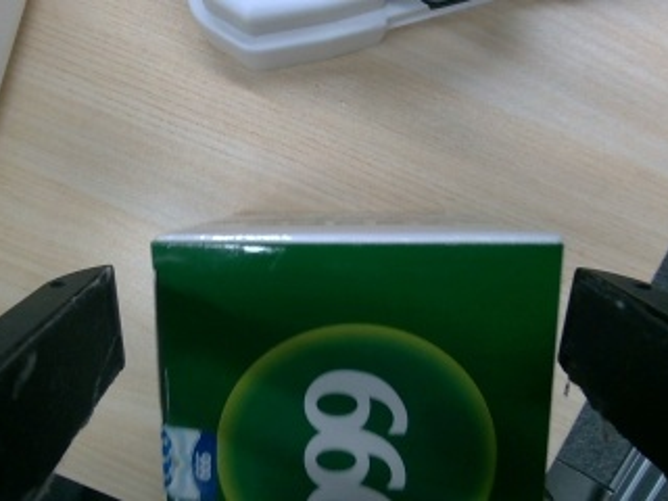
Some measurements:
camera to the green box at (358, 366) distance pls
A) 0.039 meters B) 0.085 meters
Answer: B
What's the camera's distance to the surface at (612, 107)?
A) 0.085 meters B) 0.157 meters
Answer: B
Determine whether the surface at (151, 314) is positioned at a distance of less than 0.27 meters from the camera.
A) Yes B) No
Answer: A
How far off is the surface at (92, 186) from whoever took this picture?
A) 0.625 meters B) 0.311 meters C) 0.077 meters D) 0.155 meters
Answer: D
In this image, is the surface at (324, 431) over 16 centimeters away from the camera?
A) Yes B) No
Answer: B
